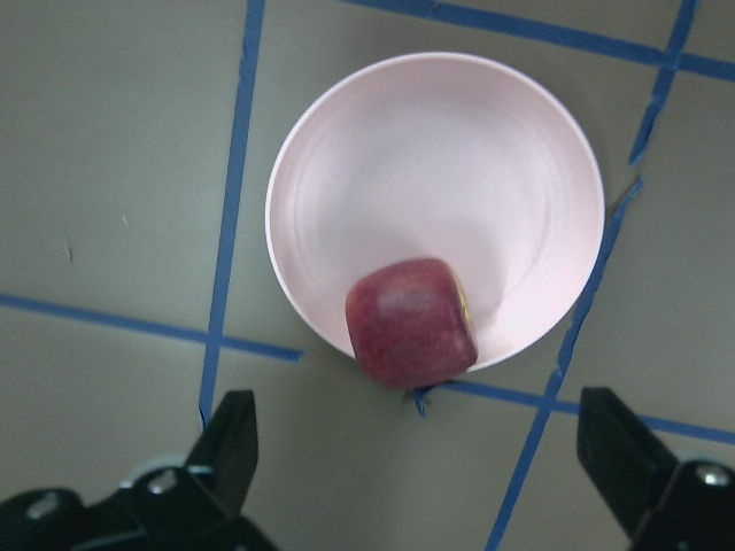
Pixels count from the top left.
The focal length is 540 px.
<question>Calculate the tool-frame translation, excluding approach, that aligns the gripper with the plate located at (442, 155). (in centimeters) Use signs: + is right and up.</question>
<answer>(+2.4, +7.4)</answer>
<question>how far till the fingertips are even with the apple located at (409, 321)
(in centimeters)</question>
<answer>13.4</answer>
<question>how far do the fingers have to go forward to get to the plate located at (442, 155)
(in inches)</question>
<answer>7.4</answer>
